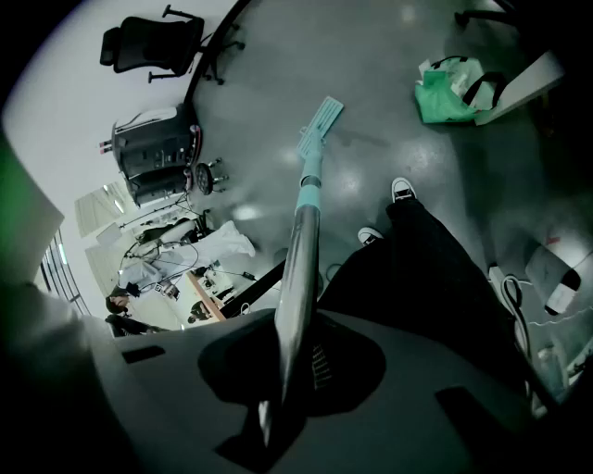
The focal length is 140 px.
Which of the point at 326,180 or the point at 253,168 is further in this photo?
the point at 253,168

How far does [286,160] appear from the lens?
811 millimetres

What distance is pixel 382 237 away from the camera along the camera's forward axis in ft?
2.163

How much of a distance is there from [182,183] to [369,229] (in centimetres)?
264.9

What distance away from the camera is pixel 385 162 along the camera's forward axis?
0.518 m

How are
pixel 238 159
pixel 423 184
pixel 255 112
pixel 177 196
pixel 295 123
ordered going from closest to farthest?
1. pixel 423 184
2. pixel 295 123
3. pixel 255 112
4. pixel 238 159
5. pixel 177 196

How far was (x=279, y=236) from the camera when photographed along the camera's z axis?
1152mm

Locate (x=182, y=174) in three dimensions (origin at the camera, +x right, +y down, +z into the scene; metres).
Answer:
(-1.805, -0.978, 1.717)

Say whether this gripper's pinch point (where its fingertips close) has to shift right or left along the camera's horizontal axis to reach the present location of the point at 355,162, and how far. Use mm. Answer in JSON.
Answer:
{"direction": "right", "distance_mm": 286}

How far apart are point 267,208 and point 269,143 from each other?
483mm

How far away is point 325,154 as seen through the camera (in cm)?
66.2

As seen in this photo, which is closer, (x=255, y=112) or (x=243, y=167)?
(x=255, y=112)

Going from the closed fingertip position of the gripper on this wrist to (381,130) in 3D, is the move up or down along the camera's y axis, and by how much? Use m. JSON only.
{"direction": "up", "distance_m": 0.515}

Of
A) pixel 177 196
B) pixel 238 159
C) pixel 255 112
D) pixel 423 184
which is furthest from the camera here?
pixel 177 196

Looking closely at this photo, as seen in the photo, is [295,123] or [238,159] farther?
[238,159]

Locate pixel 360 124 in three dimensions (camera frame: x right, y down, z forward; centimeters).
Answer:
(28.9, -51.2, 50.2)

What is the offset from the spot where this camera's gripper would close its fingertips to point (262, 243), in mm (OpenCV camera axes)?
(-332, 9, 1239)

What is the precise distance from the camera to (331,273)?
98.5 cm

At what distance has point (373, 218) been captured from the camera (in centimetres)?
65.8

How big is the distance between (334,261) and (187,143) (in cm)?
198.7

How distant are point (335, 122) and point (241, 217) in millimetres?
1184

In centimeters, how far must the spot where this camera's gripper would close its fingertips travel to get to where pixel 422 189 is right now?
70.4

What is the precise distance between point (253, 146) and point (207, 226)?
184.7 cm

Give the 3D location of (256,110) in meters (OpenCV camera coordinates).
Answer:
(-0.287, -0.885, 0.760)

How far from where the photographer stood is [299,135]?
69.1cm

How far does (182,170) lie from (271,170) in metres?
1.885

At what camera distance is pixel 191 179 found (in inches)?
71.48
